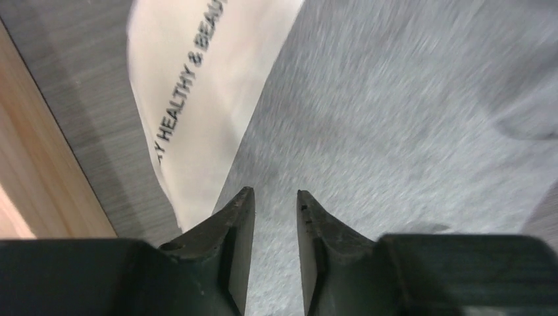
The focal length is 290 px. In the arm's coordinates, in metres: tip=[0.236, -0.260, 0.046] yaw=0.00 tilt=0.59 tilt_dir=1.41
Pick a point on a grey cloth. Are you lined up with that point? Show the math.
Grey cloth: at (405, 118)
Spot straight below the gripper: (269, 174)
Offset right in the image ~ 0.084 m
Offset up in the image ~ 0.035 m
Image right, in the arm's axes = (cos(yaw), sin(yaw)) = (cos(0.00), sin(0.00)) = (1.000, 0.000)
Image up, in the arm's axes = (-sin(yaw), cos(yaw)) = (0.000, 1.000)
Move = offset right * image right + offset up * image up = 0.084 * (1.000, 0.000) + 0.035 * (0.000, 1.000) = (0.084, 0.035) m
New position = tip + move = (0.236, -0.260) + (0.084, 0.035) = (0.320, -0.225) m
Distance to move = sqrt(0.084**2 + 0.035**2) = 0.091 m
Lined up (within 0.02 m)? 0.091 >= 0.02, so no
